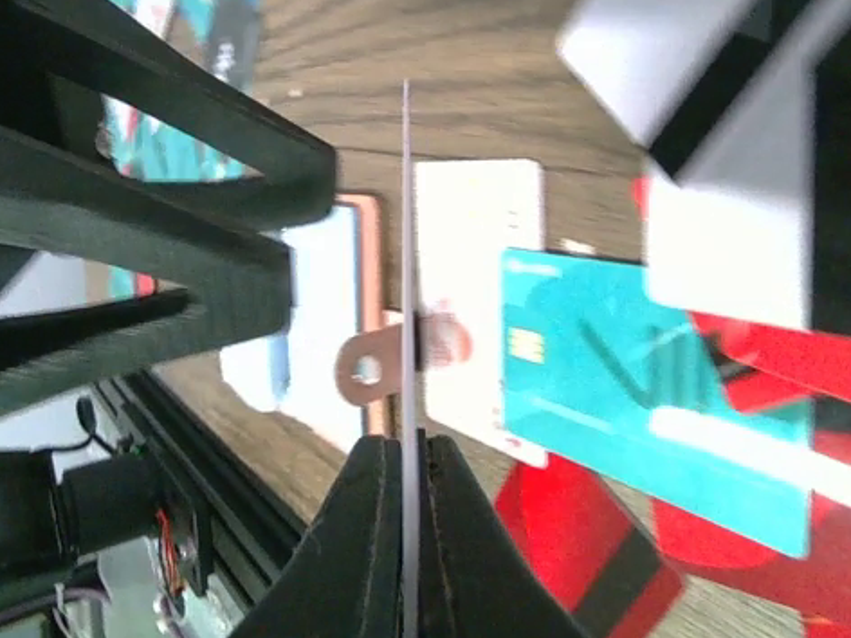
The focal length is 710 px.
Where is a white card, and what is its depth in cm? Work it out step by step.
Position in the image: (478, 208)
Opposite edges: (478, 160), (482, 441)
Span in pixels = √((482 - 478)² + (441 - 160)²) = 281 px
Real span ≈ 8.6 cm
Distance from the camera = focal length × real span / span in pixels = 710 × 8.6 / 281 = 21.7 cm
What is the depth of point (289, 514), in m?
0.35
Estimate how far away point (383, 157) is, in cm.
24.6
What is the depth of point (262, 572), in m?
0.39
